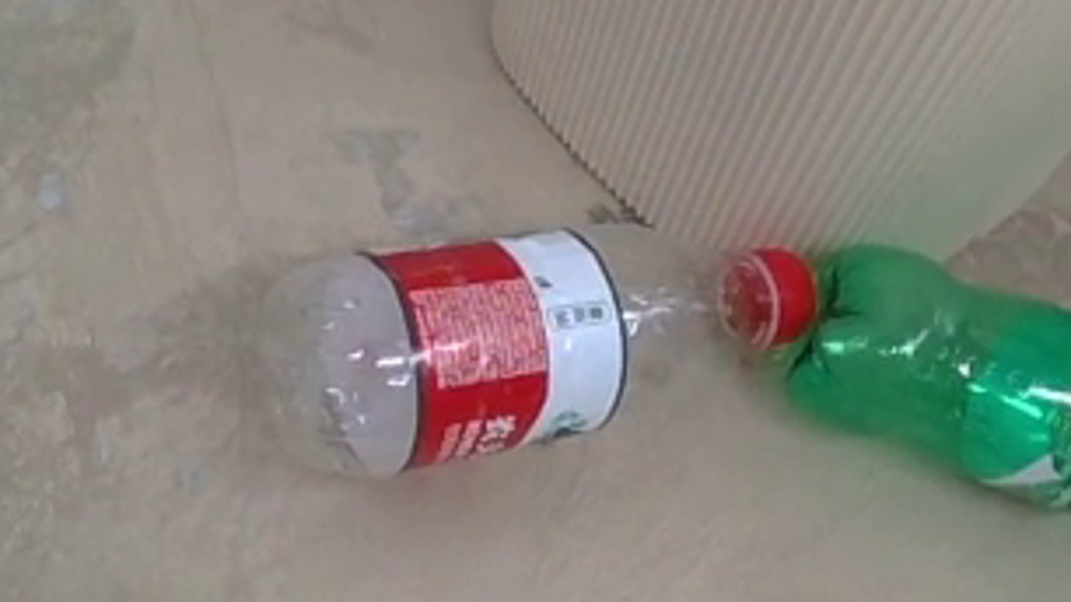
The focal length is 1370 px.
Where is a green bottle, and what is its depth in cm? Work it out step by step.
Location: (1055, 411)
Endpoints: (969, 479), (1038, 302)
Apparent size = √((1038 − 969)² + (479 − 302)²) = 190 px
Real size ≈ 6.0 cm
Depth = focal length × real size ÷ apparent size = 1370 × 6.0 ÷ 190 = 43.3 cm
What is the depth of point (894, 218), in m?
0.466
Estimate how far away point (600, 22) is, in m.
0.468
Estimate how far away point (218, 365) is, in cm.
41.6
